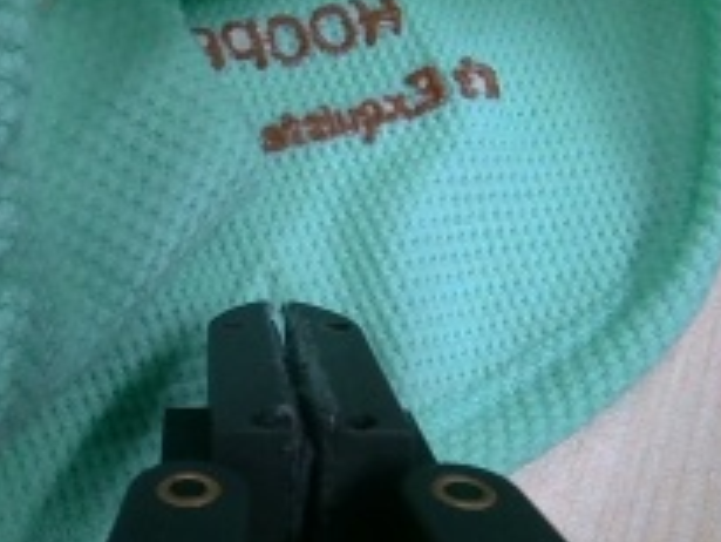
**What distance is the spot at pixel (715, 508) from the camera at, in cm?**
12.7 cm

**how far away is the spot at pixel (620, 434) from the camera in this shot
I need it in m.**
0.127 m

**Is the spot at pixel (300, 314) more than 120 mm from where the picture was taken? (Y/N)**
N

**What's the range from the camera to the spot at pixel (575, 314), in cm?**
13.1 cm

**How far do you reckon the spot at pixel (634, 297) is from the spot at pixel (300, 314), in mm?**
63 mm

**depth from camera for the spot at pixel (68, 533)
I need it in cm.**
8.4 cm

